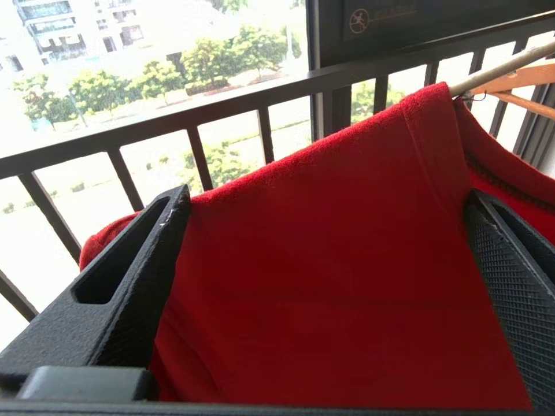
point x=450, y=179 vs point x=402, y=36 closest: Point x=450, y=179
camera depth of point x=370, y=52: 625 millimetres
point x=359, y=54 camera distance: 617 millimetres
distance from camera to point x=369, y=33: 599 millimetres
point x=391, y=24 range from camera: 608 millimetres
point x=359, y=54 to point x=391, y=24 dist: 69 millimetres
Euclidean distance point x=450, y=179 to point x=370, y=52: 567 millimetres
